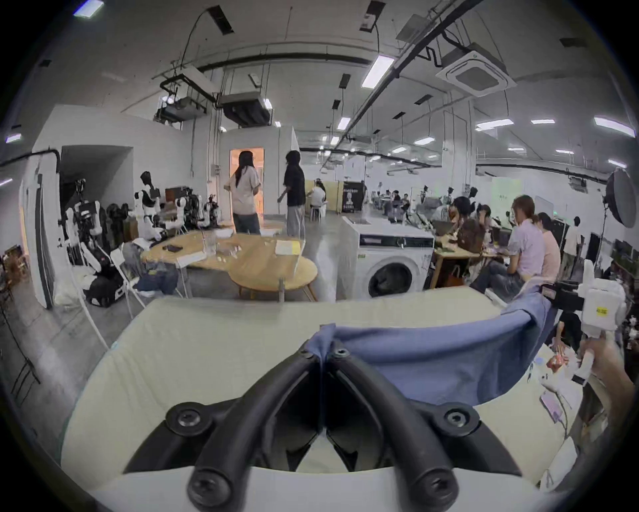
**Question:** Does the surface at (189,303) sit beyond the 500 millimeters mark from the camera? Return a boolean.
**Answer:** True

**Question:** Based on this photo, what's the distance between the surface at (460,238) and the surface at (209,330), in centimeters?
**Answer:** roughly 180.7 centimeters

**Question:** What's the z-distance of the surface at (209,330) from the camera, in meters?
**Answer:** About 0.638 meters from the camera.

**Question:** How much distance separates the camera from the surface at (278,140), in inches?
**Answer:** 196.1 inches or so.

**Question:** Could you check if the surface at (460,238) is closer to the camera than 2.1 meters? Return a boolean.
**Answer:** True

